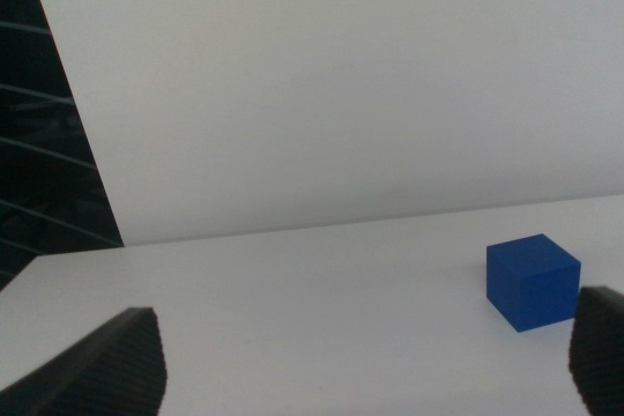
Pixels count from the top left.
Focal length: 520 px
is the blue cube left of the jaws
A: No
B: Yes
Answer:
A
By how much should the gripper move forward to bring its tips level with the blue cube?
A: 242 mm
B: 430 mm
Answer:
A
